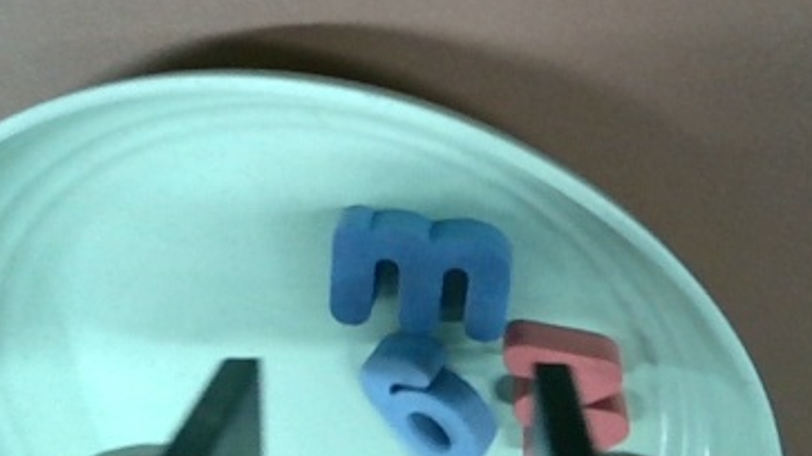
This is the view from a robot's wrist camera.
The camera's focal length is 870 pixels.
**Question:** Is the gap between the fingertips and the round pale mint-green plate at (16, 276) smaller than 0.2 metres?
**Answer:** yep

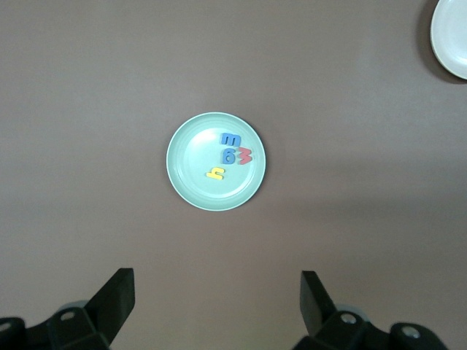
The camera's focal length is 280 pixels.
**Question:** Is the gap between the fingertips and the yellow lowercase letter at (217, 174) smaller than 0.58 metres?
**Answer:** yep

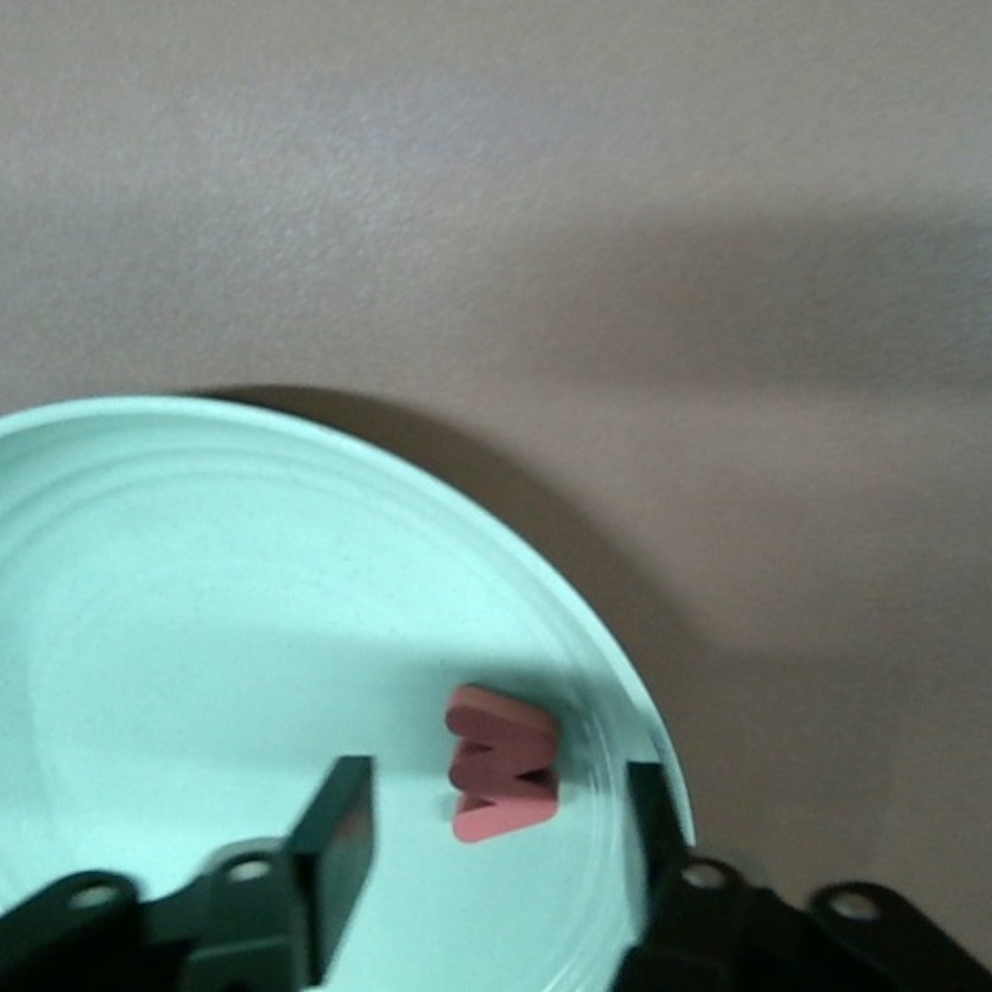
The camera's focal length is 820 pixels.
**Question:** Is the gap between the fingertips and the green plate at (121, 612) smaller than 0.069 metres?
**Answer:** nope

